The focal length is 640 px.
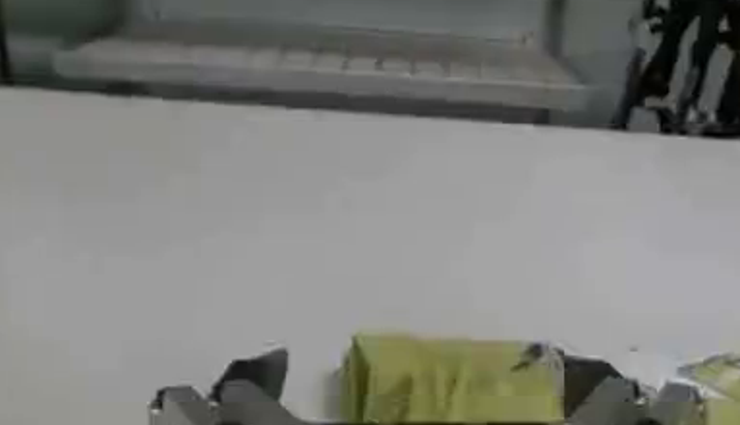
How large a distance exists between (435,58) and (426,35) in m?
0.197

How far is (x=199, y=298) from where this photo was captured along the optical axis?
1.027 ft

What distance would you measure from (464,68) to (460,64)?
1.8 cm

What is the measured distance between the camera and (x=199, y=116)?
23.03 inches

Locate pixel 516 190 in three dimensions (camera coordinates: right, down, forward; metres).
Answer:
(0.110, -0.017, 0.474)

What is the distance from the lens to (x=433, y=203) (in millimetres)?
441

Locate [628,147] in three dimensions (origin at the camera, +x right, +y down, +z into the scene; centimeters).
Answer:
(24.1, -6.0, 58.6)

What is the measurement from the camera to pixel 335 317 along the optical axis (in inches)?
12.08

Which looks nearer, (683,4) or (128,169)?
(128,169)

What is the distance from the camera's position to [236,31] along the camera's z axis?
4.201 feet

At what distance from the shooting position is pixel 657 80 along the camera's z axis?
127.5cm

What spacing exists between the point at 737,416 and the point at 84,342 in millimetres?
269

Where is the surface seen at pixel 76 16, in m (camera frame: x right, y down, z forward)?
(-0.530, -0.355, 1.155)

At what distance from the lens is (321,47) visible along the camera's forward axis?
3.999 ft

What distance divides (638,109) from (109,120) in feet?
3.681

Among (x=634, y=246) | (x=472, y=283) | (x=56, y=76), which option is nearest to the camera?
(x=472, y=283)

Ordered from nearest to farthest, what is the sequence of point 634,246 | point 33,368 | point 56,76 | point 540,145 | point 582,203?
point 33,368 → point 634,246 → point 582,203 → point 540,145 → point 56,76

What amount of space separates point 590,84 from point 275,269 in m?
0.891

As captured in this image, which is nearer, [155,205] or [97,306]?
[97,306]

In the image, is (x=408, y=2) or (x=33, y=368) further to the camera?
(x=408, y=2)

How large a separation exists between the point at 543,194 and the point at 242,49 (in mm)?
837

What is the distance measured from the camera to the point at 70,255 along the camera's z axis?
341mm

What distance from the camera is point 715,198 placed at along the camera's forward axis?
48.8 cm
